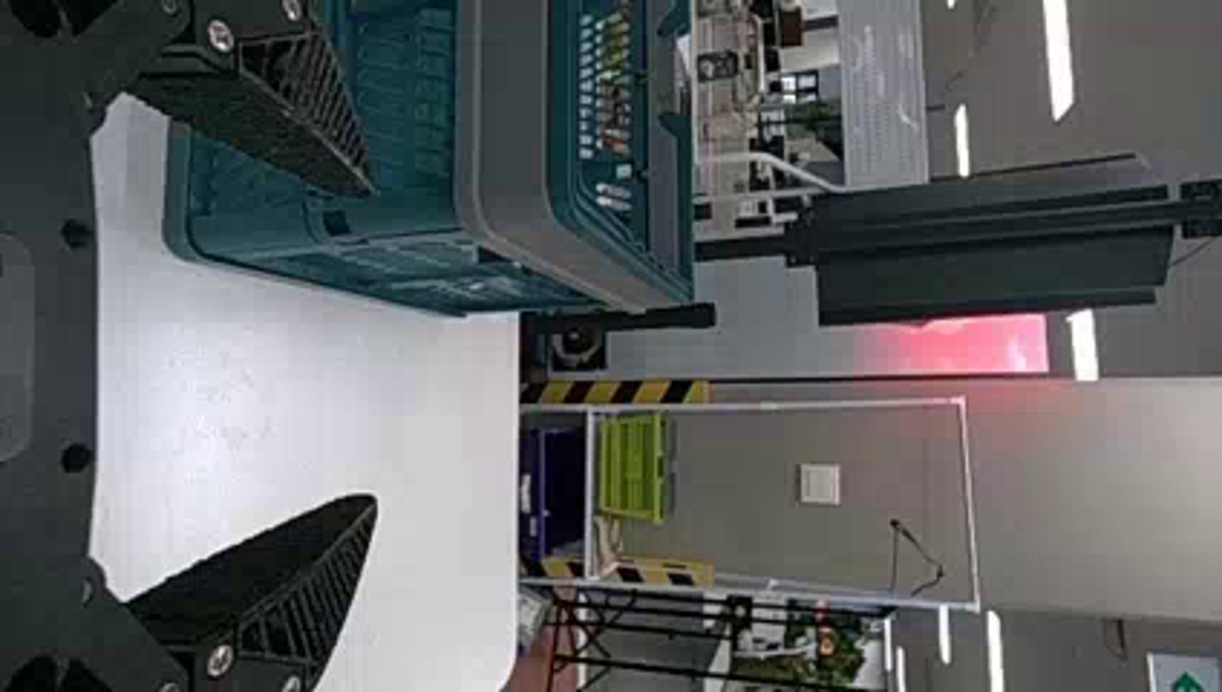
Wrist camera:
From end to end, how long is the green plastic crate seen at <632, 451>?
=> Lengthwise, the green plastic crate seen at <632, 451> comes in at around 31.1 cm.
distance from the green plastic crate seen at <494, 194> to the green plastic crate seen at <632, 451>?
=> The estimated distance from the green plastic crate seen at <632, 451> to the green plastic crate seen at <494, 194> is 172.5 cm.
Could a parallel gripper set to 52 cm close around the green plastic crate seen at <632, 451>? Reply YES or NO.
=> YES.
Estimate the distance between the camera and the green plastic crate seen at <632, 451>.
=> As far as I can tell, the green plastic crate seen at <632, 451> is 196.5 cm from the camera.
